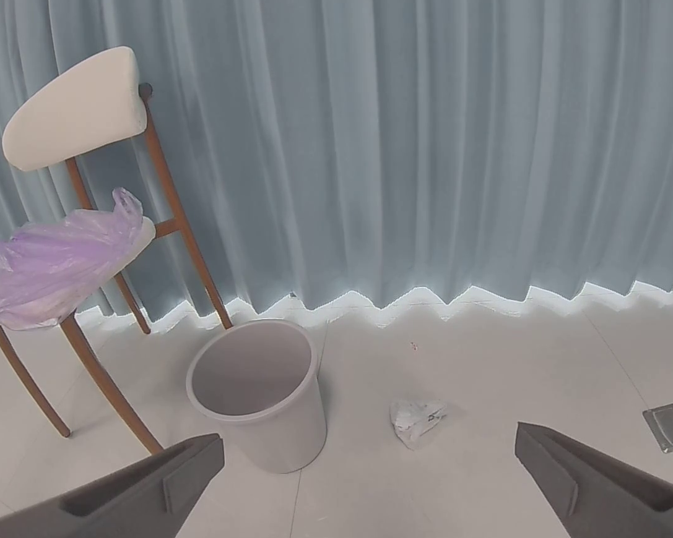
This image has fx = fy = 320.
What's the camera depth reading for the surface at [588, 489]? Report lengths in meters. Just the number. -> 0.051
Is the gap between the camera and the surface at [359, 397] smaller than 0.3 m? -> Nope.
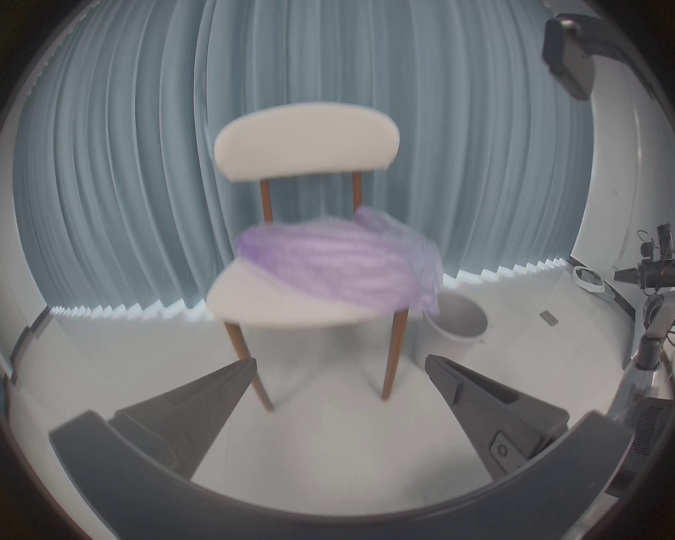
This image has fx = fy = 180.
What's the camera depth reading for the surface at [258, 336]? Report lengths in meters. Just the number. -> 0.756
Is the gap between the camera and the surface at [434, 198] smaller than 0.41 m? -> Nope.
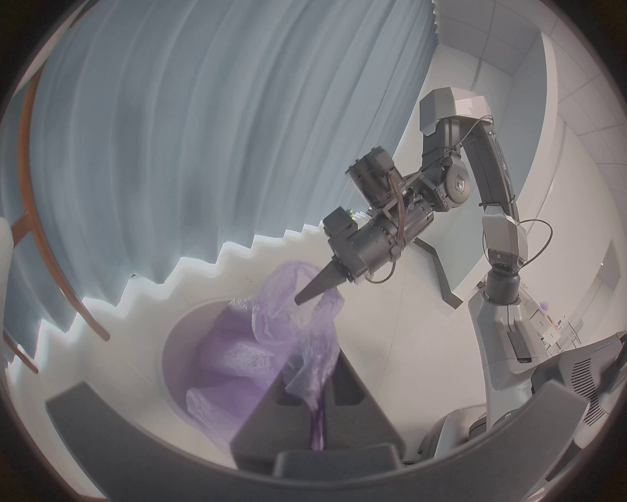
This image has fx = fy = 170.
What's the camera depth reading for the surface at [418, 349]? Report lengths in meters. Just the number. -> 0.620
Is the gap between the camera and the surface at [311, 171] smaller than 0.52 m? -> Nope.
